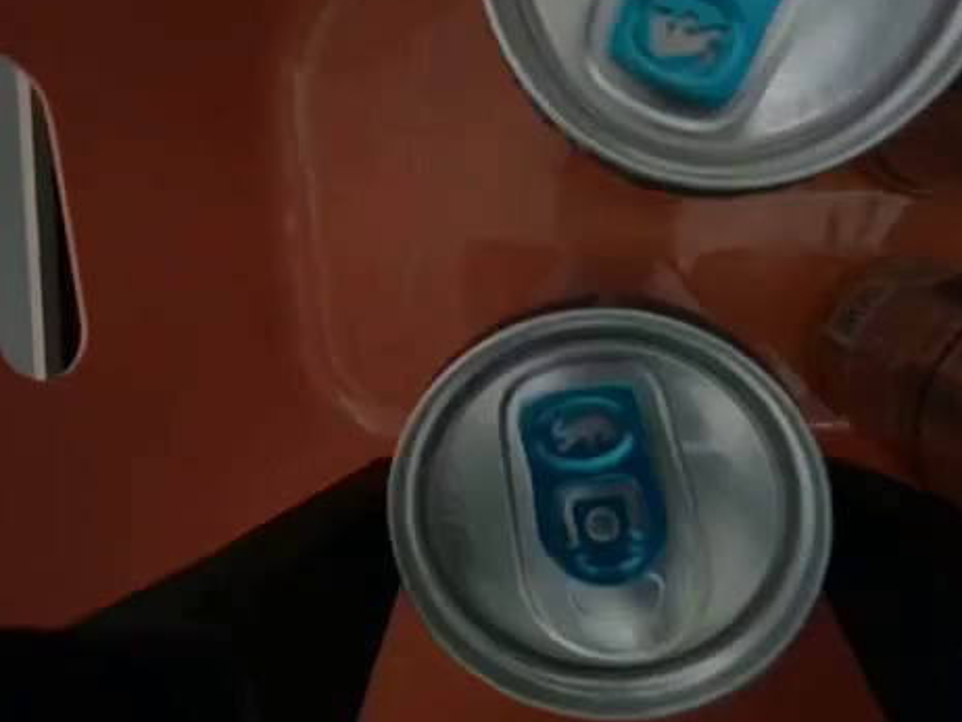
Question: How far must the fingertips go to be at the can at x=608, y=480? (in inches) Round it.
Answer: 1 inch

